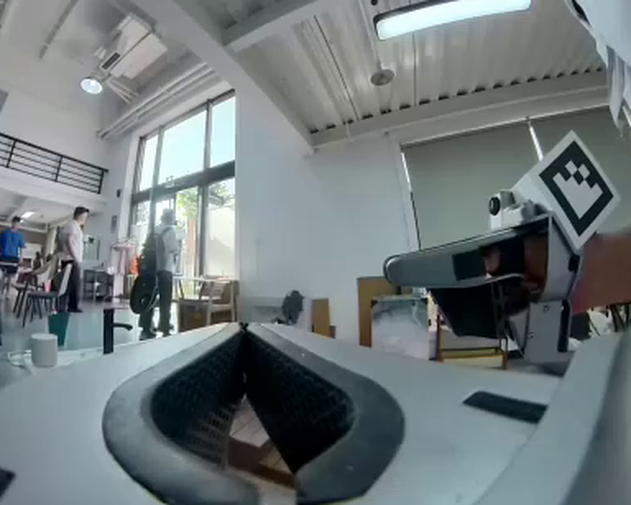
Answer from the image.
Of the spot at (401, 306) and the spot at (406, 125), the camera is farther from the spot at (406, 125).
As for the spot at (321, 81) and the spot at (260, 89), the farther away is the spot at (321, 81).
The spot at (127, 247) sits 311 centimetres from the camera.
